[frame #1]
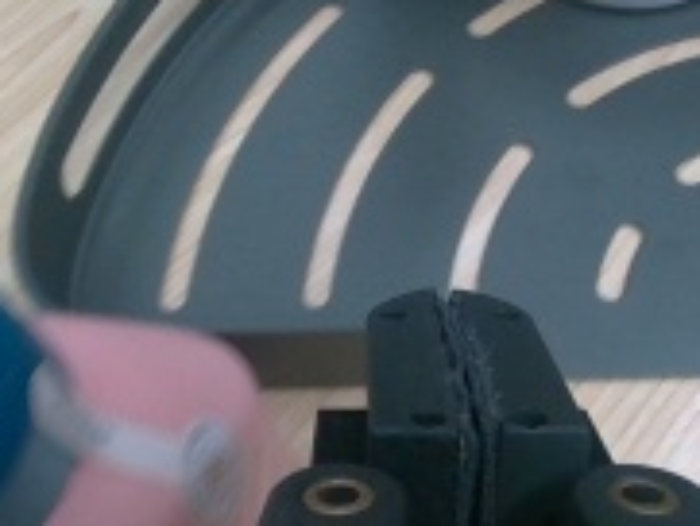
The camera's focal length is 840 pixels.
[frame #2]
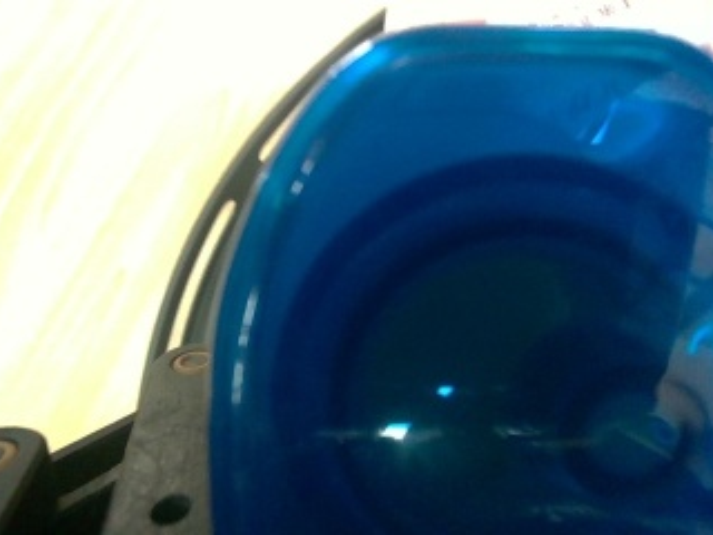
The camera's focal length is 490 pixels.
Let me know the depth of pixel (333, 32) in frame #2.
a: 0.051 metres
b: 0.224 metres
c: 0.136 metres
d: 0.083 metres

b

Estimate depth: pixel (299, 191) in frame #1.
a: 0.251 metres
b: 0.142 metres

a

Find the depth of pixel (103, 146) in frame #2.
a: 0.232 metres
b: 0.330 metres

a

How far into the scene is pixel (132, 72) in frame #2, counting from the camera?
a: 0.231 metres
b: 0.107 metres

a

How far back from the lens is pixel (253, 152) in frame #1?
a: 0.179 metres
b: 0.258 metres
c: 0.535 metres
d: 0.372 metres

b

